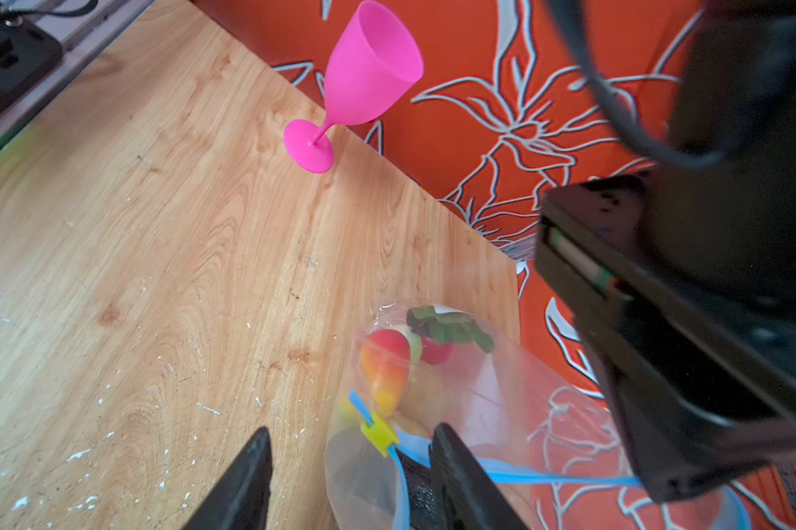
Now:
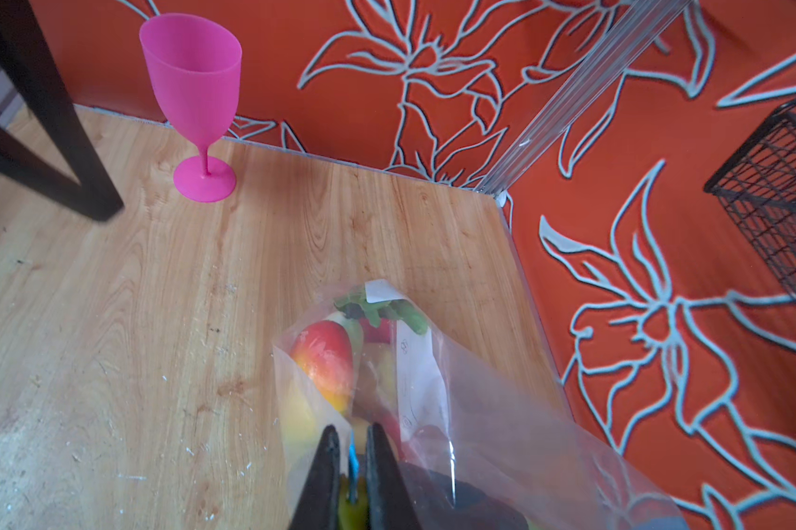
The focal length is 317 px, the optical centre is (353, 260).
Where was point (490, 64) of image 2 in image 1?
[571, 161]
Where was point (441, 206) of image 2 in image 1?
[479, 255]
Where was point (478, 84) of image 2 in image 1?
[553, 171]
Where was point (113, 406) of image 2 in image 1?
[202, 335]
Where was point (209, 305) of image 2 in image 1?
[294, 270]
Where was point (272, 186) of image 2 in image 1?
[361, 179]
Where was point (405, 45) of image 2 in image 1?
[518, 114]
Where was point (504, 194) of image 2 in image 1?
[523, 265]
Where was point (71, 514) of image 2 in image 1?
[153, 426]
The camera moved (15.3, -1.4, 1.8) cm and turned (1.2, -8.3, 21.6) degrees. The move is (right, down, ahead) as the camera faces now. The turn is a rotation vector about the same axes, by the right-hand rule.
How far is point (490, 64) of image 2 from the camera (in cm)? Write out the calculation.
Match in image 1: (571, 161)
Lens distortion: small, but non-square pixels can throw off triangulation
Depth ≈ 45.7 cm
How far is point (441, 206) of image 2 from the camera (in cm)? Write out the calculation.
Match in image 1: (479, 255)
Lens distortion: small
Corrected for the turn = (479, 255) rotated by (-1.2, 8.3, -21.6) degrees = (524, 203)
Parallax in x = 524 - 441 = 83 px
Pixels from centre = 524 - 353 = 171 px
Depth = (focal length · move right - pixels from centre · move ahead) / parallax = (317 · 15.3 - 171 · 1.8) / 83 = (4850.1 - 307.8) / 83 = 4542.3 / 83 = 54.7 cm
